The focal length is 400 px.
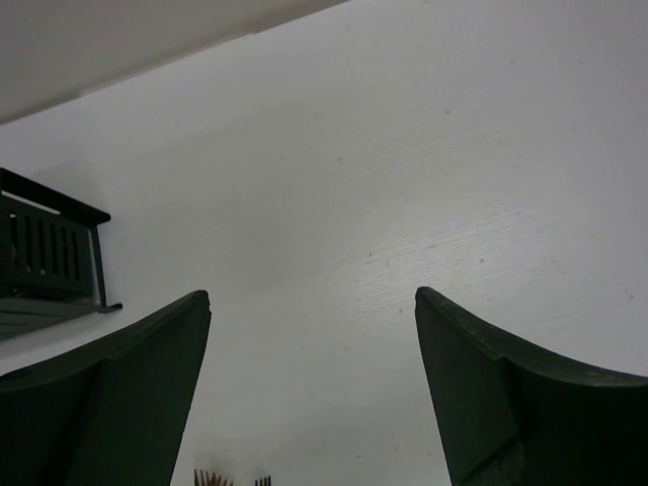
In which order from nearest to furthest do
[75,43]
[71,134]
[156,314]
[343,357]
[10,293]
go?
[156,314] < [10,293] < [343,357] < [75,43] < [71,134]

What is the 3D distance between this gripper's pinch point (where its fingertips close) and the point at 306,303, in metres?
0.234

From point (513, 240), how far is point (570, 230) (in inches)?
1.98

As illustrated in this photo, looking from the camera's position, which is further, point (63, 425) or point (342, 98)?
point (342, 98)

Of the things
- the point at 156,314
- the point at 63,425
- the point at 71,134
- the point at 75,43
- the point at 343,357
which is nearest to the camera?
the point at 63,425

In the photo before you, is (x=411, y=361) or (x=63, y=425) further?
(x=411, y=361)

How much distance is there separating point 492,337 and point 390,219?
0.971 feet

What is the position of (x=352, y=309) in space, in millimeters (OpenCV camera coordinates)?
(25, 59, 372)

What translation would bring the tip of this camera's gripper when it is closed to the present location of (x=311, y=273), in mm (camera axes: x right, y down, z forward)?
(-9, 8, 236)

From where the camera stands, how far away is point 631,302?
336 mm

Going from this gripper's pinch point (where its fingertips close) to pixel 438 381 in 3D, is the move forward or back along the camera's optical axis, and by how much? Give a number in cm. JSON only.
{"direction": "back", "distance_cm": 3.0}

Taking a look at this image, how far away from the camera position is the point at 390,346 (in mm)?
359

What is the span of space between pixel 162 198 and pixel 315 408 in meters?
0.268

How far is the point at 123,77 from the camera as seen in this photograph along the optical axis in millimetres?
476

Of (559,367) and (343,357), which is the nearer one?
(559,367)

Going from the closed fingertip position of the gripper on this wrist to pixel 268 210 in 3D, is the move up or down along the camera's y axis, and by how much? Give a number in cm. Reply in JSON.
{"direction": "up", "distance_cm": 5.6}

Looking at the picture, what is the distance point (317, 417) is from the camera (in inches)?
13.98

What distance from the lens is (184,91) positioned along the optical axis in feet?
1.499

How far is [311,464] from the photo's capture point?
0.347 m

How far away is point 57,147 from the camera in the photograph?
468 mm

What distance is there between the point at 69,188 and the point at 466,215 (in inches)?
17.06

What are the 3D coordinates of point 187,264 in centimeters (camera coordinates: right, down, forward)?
(-14.1, 1.9, 40.8)

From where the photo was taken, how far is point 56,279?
34.4 centimetres

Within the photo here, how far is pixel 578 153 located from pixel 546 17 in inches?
6.03

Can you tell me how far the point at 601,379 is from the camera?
0.064m

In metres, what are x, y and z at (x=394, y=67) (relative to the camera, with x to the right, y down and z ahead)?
(0.072, -0.189, 0.421)

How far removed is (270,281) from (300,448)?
0.498 feet
